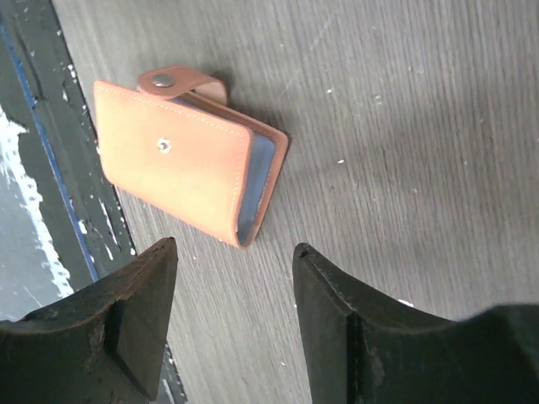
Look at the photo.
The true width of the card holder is 11.3 cm.
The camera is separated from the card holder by 18.6 cm.
